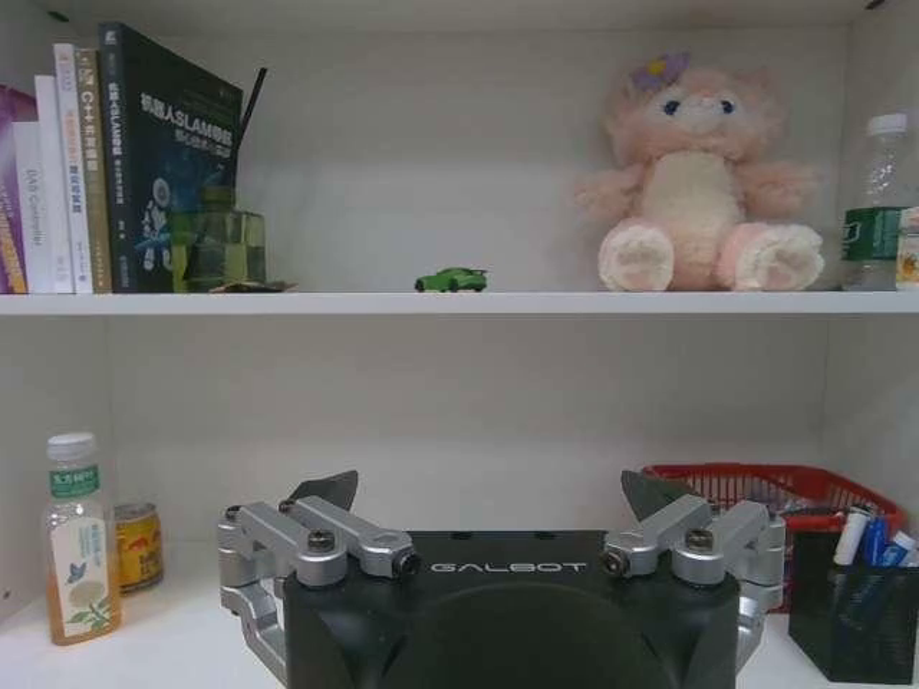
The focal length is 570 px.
The longest measurement of the green-capped bottle is around 20.8cm.
Along the camera's viewing axis, the tiny green toy car is 55.1cm out.
The camera sees the green-capped bottle at a depth of 54.5cm.
